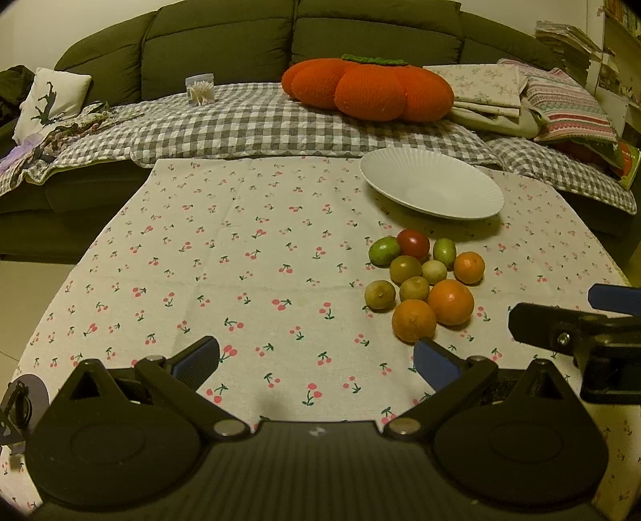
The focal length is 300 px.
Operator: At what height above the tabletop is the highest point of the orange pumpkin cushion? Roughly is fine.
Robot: About 0.16 m.
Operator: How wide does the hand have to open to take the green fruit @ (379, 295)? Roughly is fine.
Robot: About 0.03 m.
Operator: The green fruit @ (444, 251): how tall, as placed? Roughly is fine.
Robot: About 0.02 m.
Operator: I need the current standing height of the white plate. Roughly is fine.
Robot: About 0.03 m.
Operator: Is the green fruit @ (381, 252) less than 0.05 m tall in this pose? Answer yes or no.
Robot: Yes.
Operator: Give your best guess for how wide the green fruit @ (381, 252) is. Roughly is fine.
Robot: About 0.03 m.
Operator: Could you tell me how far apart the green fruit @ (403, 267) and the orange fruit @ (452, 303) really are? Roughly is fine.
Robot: About 0.06 m.
